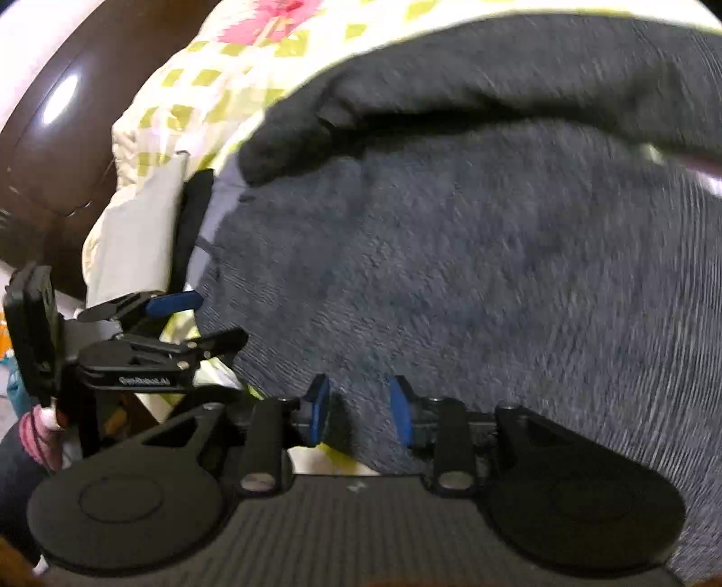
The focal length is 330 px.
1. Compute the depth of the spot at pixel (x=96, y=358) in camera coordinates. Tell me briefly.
Roughly 16.9 cm from the viewpoint.
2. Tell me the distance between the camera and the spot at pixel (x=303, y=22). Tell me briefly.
51.2 cm, roughly.
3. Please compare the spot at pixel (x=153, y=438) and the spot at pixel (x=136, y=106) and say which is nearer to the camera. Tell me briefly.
The spot at pixel (x=153, y=438) is closer to the camera.
